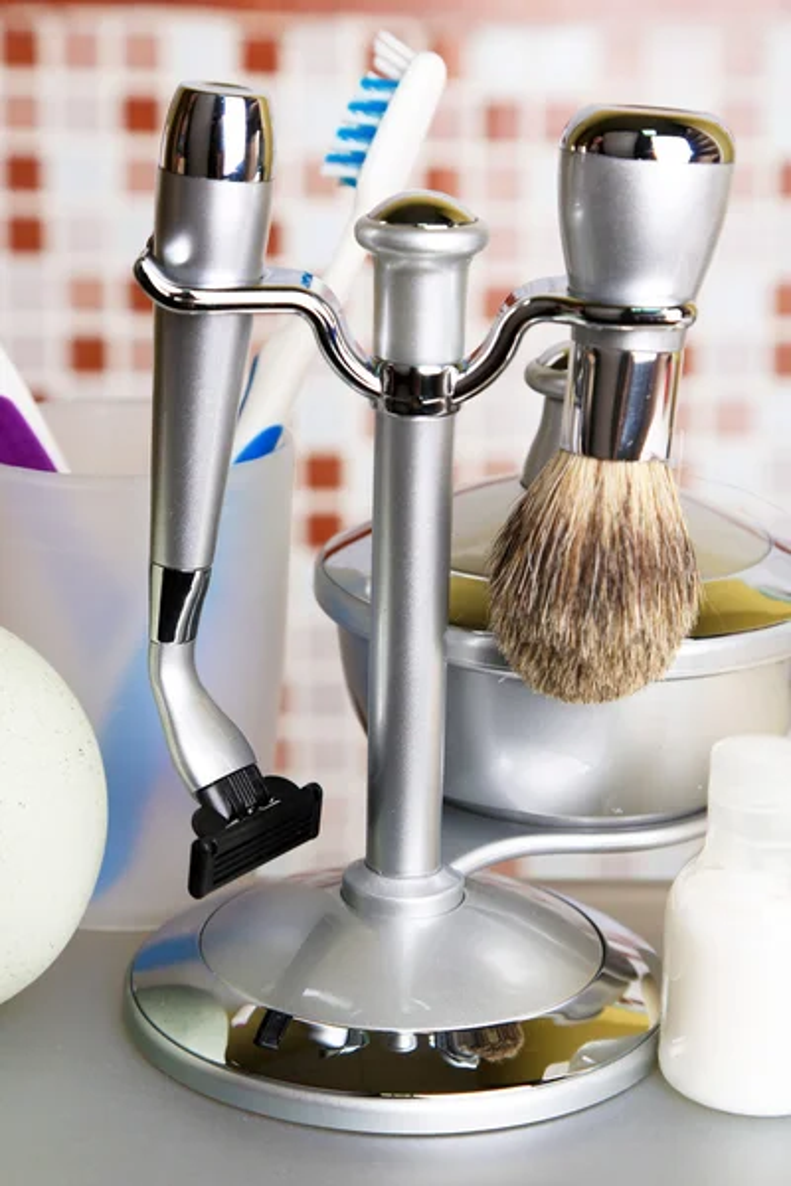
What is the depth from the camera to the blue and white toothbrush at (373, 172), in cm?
72.9
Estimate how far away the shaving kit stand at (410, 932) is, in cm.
67.3
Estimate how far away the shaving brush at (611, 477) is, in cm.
65.5
